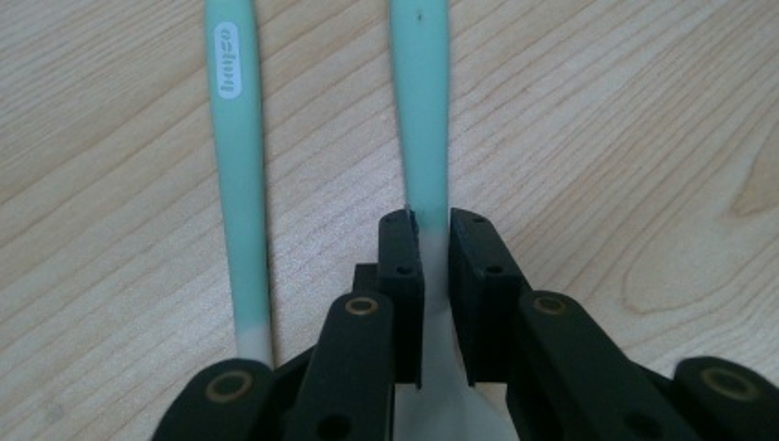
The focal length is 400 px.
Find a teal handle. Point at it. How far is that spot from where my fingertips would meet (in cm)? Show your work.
Where the fingertips would meet: at (424, 247), depth ≈ 11.4 cm
Teal handle: at (230, 24), depth ≈ 11.8 cm
Ahead = object depth - fingertip depth = 11.8 - 11.4 = 0.4 cm
Right of the fingertips ≈ -5.7 cm
Down from the fingertips ≈ -6.6 cm
Straight-line distance = sqrt(ahead^2 + right^2 + down^2) = sqrt(0.4^2 + (-5.7)^2 + (-6.6)^2) = 8.7 cm
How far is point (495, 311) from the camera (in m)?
0.075
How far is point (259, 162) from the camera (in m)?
0.115
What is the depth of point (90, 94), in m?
0.124
